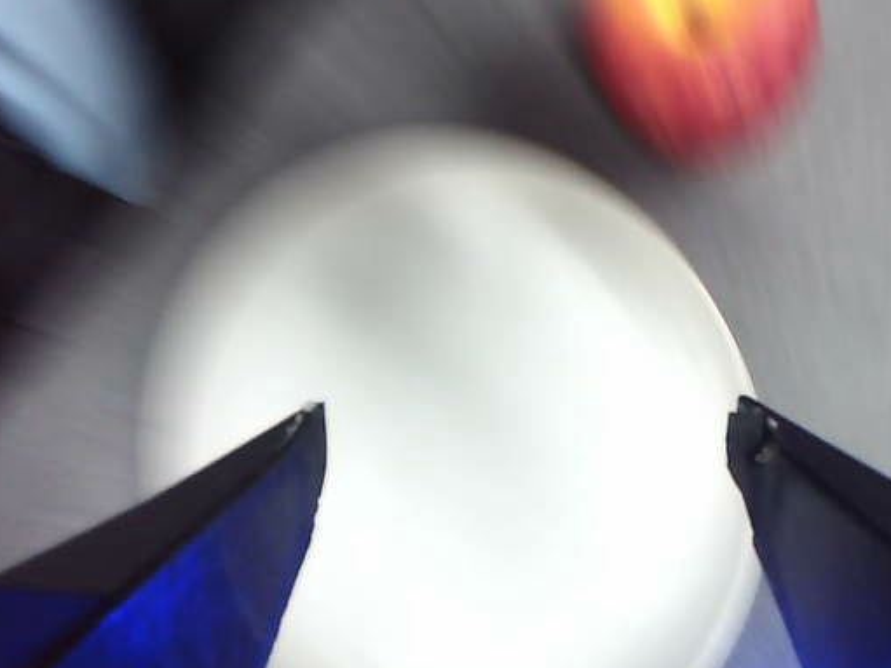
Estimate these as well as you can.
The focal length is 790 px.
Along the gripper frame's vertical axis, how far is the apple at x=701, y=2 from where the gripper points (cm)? up 6.3 cm
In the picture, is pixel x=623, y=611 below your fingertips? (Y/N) Y
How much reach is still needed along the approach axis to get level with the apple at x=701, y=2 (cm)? around 13.2 cm
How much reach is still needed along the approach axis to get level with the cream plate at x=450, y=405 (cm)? around 13.9 cm
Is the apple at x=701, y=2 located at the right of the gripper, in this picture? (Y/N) Y
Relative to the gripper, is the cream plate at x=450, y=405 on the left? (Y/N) Y
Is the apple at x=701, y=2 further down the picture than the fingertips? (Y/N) N
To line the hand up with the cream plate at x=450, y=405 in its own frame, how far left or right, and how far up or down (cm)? left 2.9 cm, down 7.8 cm
